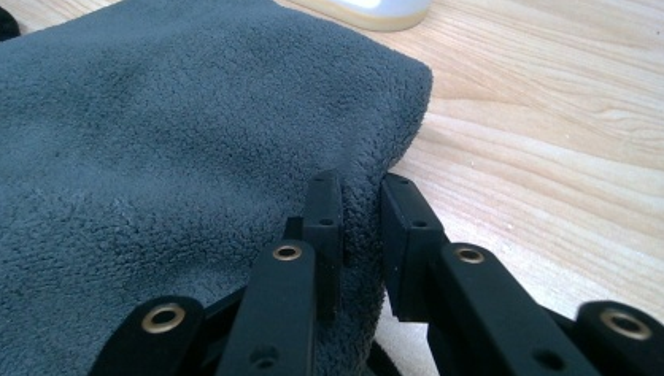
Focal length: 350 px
Input: Roughly how far is pixel <156, 81> from pixel <366, 81> in the actual scene? In centimeters, please. A rough figure will do.
Output: 9
Input: Between pixel <610, 165> and pixel <113, 241>, what's closest to the camera?
Output: pixel <113, 241>
Input: How far away from the viewer does pixel <366, 81> sit? In centimeters, please. A rough figure will do.
Output: 14
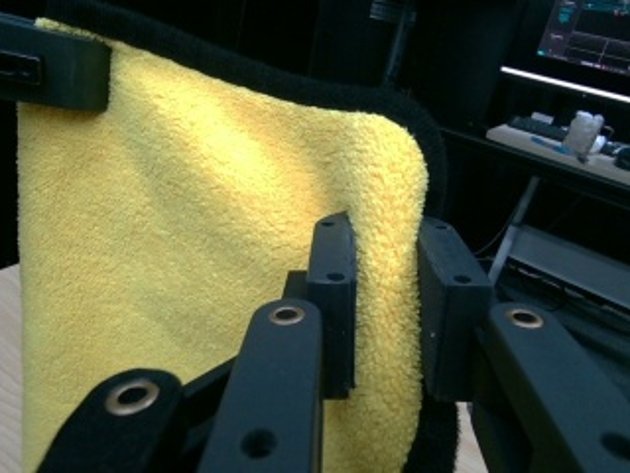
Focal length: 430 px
Input: Roughly how far is pixel <471, 24> from pixel <197, 203> in the actual scene? In centimeters, please. A rough figure will do.
Output: 152
Input: Between pixel <197, 203> and pixel <440, 107>, what's closest to the camera?
Output: pixel <197, 203>
Input: How far away from the viewer does pixel <195, 125> sit? In centimeters, please. A rough figure will do.
Output: 13
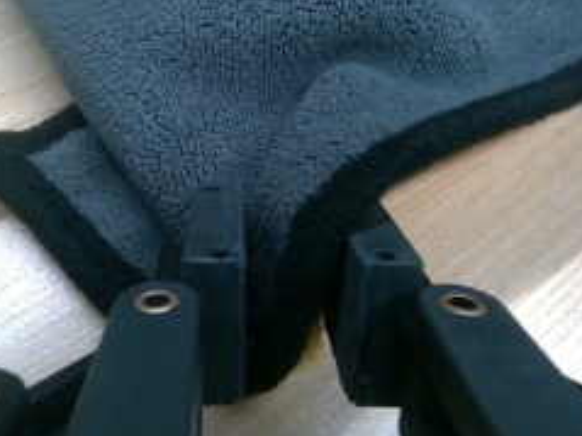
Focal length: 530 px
Input: Roughly how far is pixel <556, 1> from pixel <410, 186> in the actual scene? In centimeters, please. A rough figure will do.
Output: 8
Input: Between pixel <410, 186> and pixel <480, 305>, what's closest to the camera?
Output: pixel <480, 305>
Input: How far away from the viewer does pixel <512, 405> sit? In centimeters, please. A rough figure will do.
Output: 6
